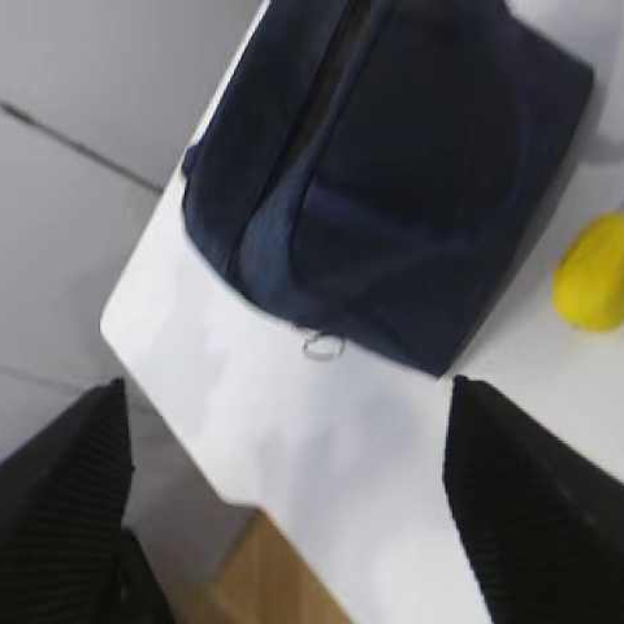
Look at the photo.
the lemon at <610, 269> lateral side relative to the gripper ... right
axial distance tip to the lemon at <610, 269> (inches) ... 7.8
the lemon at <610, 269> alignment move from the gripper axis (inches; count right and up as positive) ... (+6.7, -2.1)
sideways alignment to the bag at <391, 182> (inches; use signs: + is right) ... +2.4
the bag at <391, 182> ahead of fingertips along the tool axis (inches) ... 9.1
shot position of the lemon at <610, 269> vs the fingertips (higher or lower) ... higher
